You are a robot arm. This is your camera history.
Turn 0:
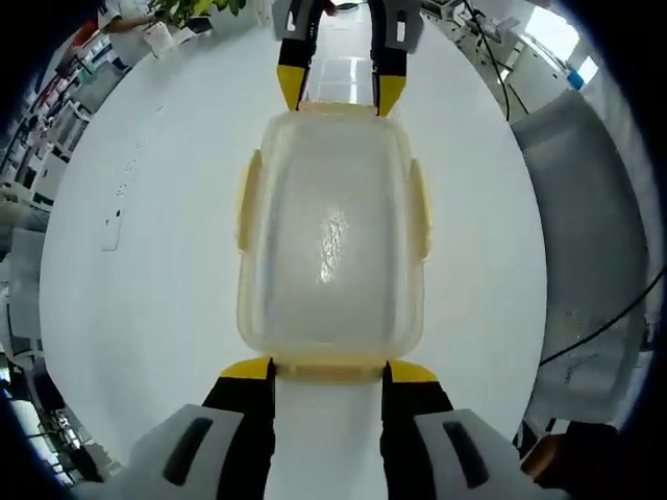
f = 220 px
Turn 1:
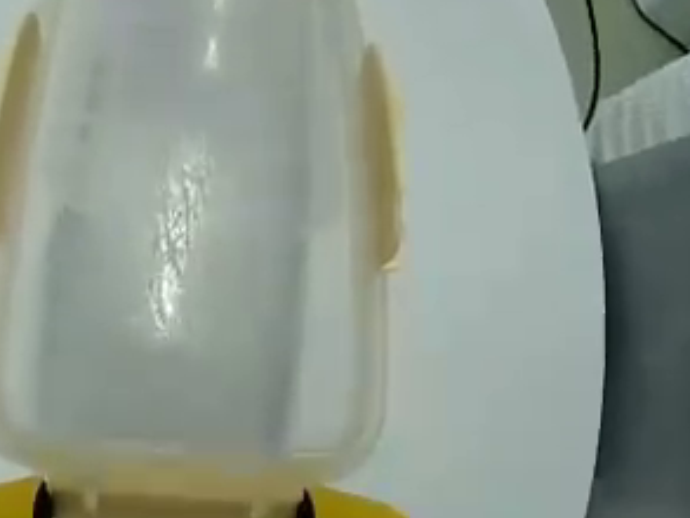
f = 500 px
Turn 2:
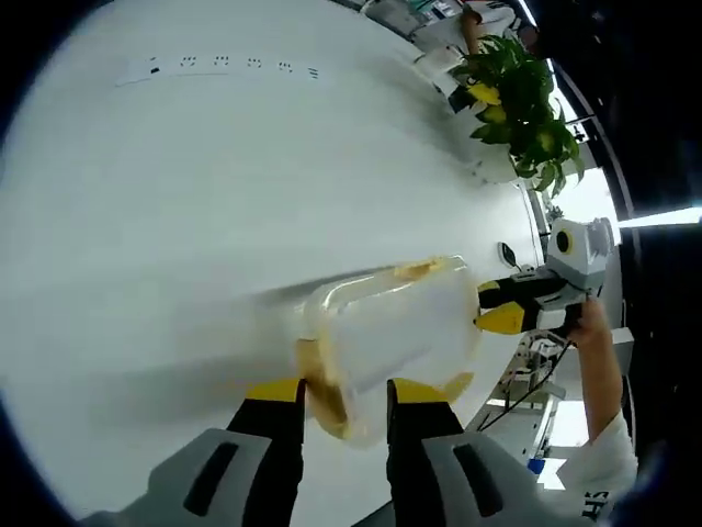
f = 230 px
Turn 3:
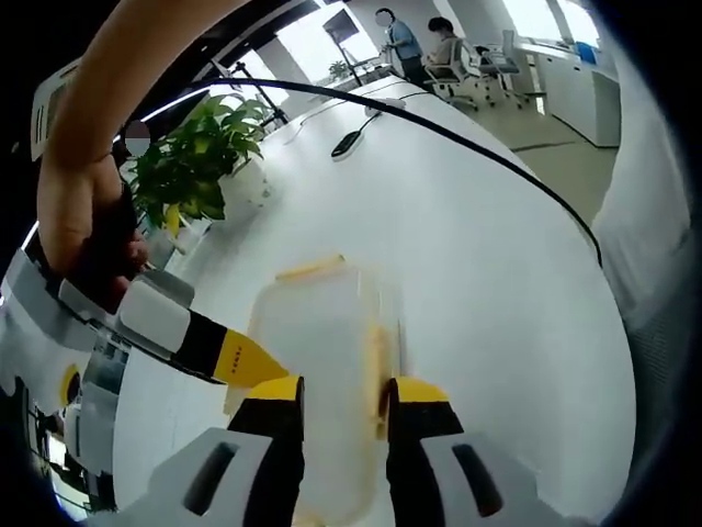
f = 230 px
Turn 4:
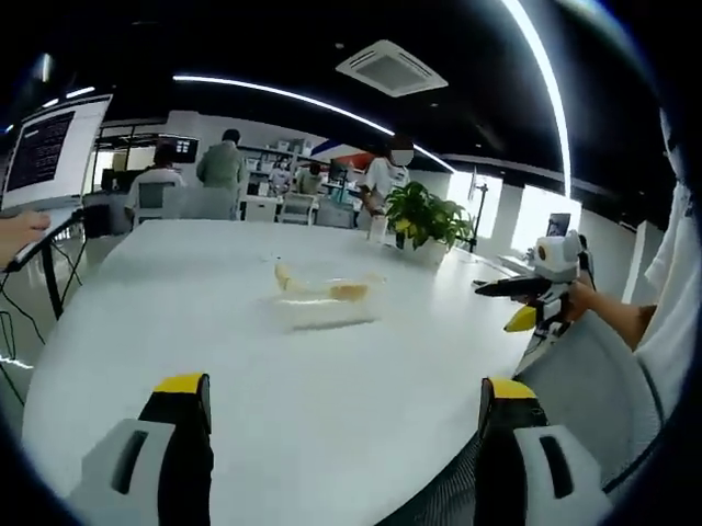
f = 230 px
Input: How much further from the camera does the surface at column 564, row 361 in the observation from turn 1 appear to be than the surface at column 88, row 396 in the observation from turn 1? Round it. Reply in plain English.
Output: Approximately 5 inches.
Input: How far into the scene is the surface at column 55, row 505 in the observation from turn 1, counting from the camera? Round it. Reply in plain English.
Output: Looks like 3 inches.
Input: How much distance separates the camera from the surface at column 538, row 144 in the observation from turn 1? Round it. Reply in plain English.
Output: It's roughly 12 inches from the lens.
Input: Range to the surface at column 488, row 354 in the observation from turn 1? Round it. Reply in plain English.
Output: Looks like 10 inches.
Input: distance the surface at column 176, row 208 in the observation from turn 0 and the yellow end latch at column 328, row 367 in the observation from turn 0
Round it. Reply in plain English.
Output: roughly 9 inches
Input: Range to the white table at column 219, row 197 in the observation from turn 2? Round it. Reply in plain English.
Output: Maybe 6 inches.
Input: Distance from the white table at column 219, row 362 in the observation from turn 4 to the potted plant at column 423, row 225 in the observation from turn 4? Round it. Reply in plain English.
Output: Close to 32 inches.
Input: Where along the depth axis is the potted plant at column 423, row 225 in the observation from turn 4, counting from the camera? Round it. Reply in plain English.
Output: Its depth is about 33 inches.
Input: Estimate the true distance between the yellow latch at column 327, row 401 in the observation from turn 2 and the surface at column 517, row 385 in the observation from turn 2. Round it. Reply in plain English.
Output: 141 inches
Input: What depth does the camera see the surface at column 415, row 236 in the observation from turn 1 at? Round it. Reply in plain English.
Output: Looks like 10 inches.
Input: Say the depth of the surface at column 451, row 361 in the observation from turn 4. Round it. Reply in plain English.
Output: Roughly 13 inches from the viewpoint.
